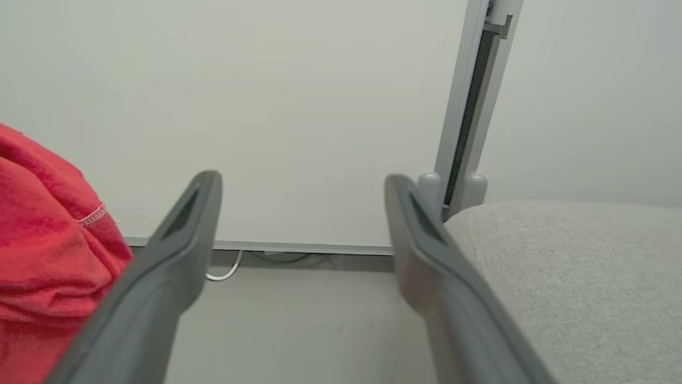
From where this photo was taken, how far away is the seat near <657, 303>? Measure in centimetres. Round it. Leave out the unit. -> 31
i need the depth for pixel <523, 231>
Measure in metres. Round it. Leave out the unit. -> 0.41
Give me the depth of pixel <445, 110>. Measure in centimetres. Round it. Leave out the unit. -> 67
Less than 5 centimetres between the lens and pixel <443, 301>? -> no
